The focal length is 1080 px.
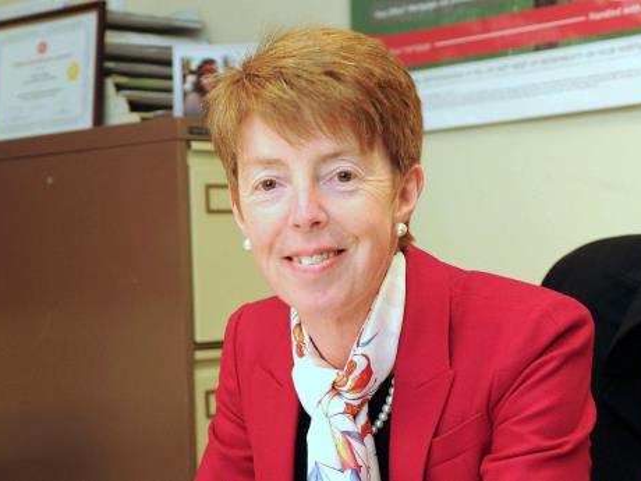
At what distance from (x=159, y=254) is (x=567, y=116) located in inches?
32.2

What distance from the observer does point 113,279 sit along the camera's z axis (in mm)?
2189

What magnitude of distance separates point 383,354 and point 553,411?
22 centimetres

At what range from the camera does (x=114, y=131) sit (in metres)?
2.18

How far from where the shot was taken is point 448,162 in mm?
2232

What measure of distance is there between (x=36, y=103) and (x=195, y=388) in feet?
3.12

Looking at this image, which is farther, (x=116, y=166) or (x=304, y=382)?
(x=116, y=166)

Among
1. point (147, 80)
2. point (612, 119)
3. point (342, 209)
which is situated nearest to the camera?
point (342, 209)

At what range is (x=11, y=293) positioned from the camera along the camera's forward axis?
95.1 inches

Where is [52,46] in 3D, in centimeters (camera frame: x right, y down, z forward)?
(-65, -47, 262)

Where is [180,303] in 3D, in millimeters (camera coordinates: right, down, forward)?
(-269, 120, 2071)

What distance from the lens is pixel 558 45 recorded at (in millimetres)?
1979

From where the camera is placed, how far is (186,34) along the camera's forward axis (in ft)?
8.82

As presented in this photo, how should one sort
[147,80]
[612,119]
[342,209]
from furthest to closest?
1. [147,80]
2. [612,119]
3. [342,209]

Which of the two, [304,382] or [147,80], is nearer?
[304,382]

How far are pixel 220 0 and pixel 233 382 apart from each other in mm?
1492

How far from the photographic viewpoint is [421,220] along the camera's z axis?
2298 mm

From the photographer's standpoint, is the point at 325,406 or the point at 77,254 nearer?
the point at 325,406

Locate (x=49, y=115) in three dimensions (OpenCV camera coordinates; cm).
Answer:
(-65, -30, 260)

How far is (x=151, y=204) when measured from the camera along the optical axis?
83.2 inches

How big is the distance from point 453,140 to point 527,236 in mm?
270

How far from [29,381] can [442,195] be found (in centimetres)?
99

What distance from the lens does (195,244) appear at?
2.08 meters
